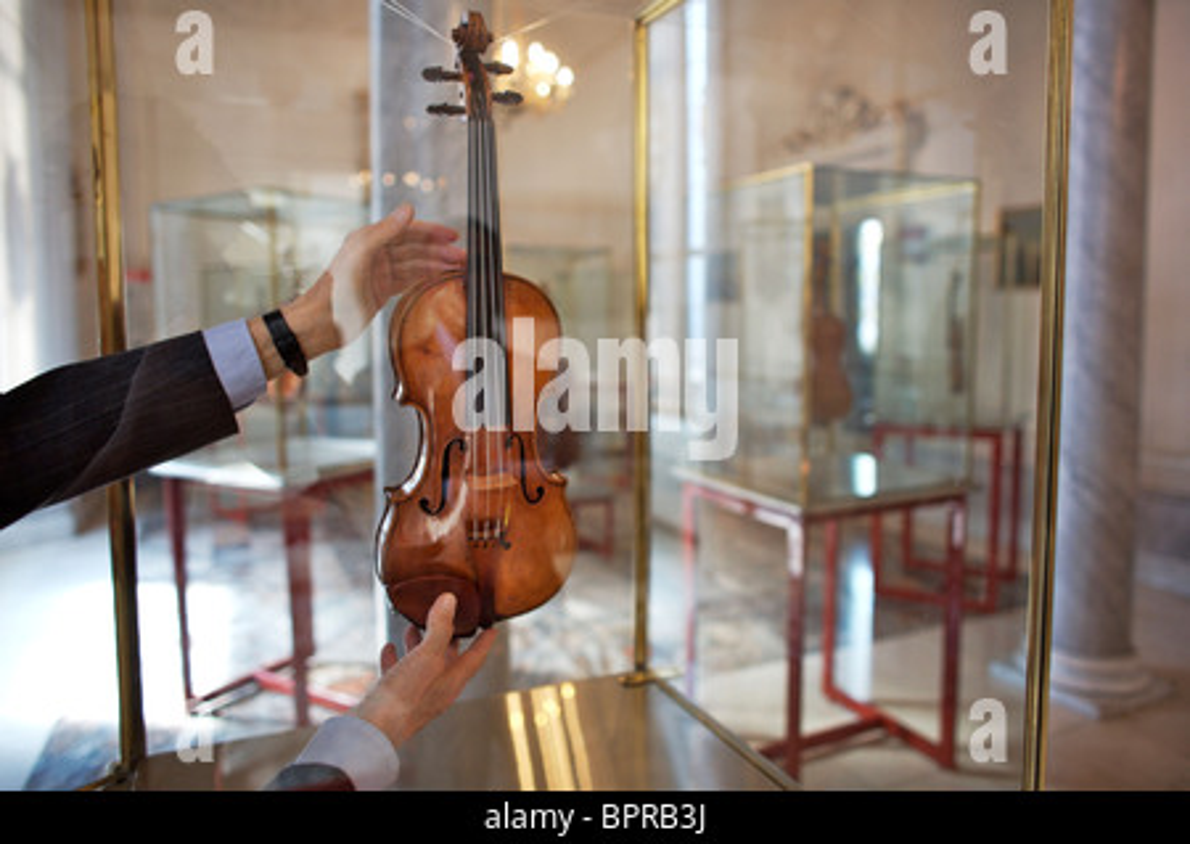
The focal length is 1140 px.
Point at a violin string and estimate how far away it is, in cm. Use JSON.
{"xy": [495, 295], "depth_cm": 110.4}
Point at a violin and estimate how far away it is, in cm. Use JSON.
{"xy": [477, 411], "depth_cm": 110.7}
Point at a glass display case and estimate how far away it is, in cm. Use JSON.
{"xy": [844, 305], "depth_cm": 345.7}
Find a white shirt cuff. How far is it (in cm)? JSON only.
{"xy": [355, 752], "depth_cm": 98.1}
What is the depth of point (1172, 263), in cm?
439.2
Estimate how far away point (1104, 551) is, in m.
3.19
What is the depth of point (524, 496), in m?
1.13
